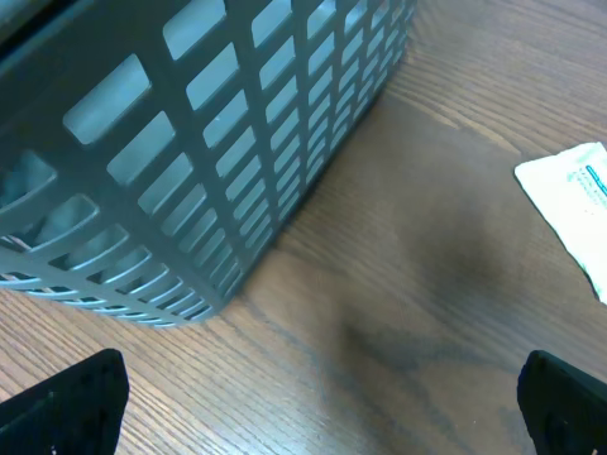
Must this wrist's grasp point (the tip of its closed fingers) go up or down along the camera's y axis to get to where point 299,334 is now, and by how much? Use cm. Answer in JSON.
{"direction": "down", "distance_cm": 4.6}

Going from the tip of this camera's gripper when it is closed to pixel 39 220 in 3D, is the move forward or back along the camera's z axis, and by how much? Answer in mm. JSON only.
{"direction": "forward", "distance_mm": 26}

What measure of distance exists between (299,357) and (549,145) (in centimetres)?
29.1

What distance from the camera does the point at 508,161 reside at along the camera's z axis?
36.0cm

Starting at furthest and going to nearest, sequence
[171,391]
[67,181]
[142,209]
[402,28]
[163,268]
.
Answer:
[402,28] > [171,391] > [163,268] > [142,209] > [67,181]

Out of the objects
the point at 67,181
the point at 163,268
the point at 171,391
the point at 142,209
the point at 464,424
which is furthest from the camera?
the point at 171,391

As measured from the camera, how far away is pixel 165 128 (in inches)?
5.60

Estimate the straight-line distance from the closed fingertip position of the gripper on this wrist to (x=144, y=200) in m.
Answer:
0.090

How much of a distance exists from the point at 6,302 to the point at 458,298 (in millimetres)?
359

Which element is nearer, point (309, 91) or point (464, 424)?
point (309, 91)

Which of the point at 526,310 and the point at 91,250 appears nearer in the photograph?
the point at 91,250

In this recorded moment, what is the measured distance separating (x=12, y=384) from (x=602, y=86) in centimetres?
57.7

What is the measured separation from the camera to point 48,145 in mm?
104

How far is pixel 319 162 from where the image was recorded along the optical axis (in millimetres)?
309

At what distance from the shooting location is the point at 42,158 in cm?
10.5

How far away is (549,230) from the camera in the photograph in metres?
0.328

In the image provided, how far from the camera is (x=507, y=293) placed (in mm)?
309

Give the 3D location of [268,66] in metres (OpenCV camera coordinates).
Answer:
(-0.014, -0.067, 0.172)

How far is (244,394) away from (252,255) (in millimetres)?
101

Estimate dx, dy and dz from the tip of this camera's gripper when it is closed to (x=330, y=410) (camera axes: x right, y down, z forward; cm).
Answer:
(1.6, 9.3, 18.9)

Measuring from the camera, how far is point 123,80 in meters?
0.117

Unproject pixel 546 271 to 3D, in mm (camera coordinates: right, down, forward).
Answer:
(191, 34, 314)

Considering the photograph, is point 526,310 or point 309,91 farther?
point 526,310

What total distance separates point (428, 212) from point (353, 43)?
0.526ft

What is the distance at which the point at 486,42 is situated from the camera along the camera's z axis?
1.405ft

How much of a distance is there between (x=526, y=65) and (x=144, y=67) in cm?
42.1

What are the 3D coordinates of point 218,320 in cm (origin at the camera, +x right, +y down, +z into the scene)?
(-6.5, 7.1, 31.8)
